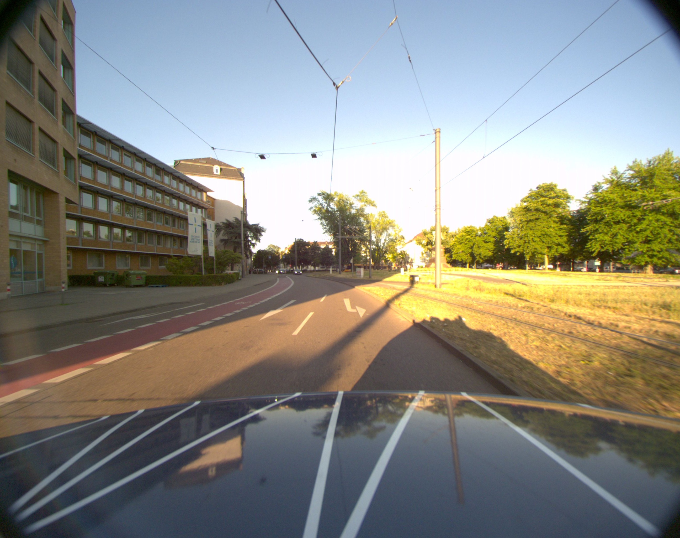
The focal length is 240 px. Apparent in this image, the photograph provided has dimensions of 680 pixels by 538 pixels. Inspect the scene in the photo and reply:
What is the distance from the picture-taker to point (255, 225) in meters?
44.9

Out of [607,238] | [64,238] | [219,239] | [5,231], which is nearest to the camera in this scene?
[5,231]

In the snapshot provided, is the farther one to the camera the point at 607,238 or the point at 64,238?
the point at 607,238

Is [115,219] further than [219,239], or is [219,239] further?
[219,239]

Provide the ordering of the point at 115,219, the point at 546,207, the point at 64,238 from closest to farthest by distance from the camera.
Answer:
the point at 64,238, the point at 115,219, the point at 546,207

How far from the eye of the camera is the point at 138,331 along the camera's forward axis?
282 inches

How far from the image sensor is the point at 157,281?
70.1 feet

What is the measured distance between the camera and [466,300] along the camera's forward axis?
11.8m

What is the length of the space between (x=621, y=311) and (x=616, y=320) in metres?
1.27

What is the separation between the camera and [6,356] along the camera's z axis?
535 centimetres

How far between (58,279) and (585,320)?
2838cm

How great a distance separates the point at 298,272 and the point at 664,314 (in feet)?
196

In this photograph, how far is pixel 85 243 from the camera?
24151 millimetres

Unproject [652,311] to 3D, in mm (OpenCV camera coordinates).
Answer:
(10246, 1295, 7868)

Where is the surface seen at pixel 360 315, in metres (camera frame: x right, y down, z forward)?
(0.67, 1.55, 8.44)

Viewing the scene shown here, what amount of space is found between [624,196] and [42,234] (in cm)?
6098

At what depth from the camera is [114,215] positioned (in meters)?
27.1

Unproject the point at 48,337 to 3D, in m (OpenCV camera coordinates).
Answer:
(-8.42, 1.89, 6.86)

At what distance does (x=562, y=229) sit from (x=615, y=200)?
33.7 ft

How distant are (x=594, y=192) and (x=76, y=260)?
66876 mm

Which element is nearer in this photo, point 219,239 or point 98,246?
point 98,246

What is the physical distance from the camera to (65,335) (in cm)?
708

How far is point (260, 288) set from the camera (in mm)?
22380
